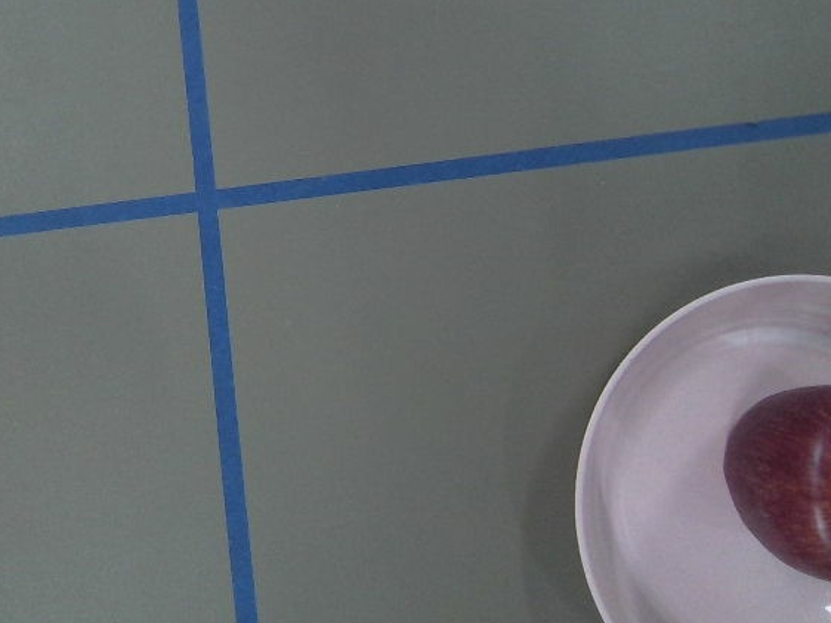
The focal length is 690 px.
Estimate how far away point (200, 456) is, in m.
0.33
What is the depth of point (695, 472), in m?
0.31
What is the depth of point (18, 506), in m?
0.33
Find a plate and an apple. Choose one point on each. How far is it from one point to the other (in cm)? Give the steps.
Plate: pixel (654, 471), depth ≈ 31.5 cm
Apple: pixel (787, 480), depth ≈ 26.2 cm
Gap across the image ≈ 3.0 cm
Depth gap = 31.5 - 26.2 = 5.3 cm
Total distance = sqrt(gap across the image^2 + depth gap^2) = sqrt(3.0^2 + 5.3^2) = 6.1 cm
